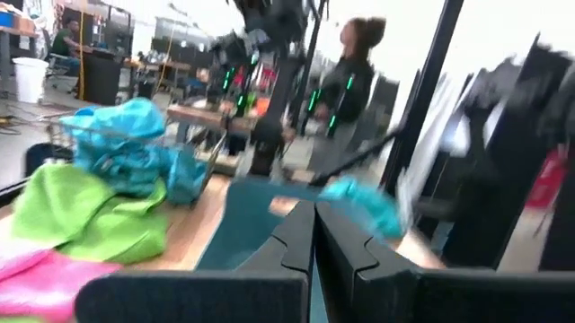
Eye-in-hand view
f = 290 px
Query: left or right of the gripper, the green towel at [102, 227]?
Result: left
Query: From the camera's perspective on the wrist, up or down to point at the green towel at [102, 227]?
Result: down
Query: How far does the TCP still need to travel forward to reach the level of the green towel at [102, 227], in cm? No need to be exact. Write numbers in words.
Result: twenty-six centimetres
